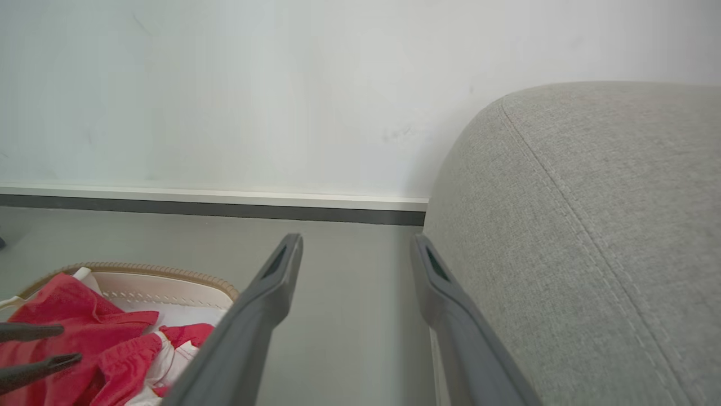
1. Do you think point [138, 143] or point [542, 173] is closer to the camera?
point [542, 173]
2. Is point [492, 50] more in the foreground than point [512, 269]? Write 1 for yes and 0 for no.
0
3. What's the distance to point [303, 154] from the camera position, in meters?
0.49 metres
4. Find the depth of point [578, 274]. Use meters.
0.13 metres
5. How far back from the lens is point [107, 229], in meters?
0.57 metres
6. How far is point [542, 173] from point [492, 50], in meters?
0.27 metres
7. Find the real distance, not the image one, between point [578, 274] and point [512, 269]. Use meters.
0.04 metres
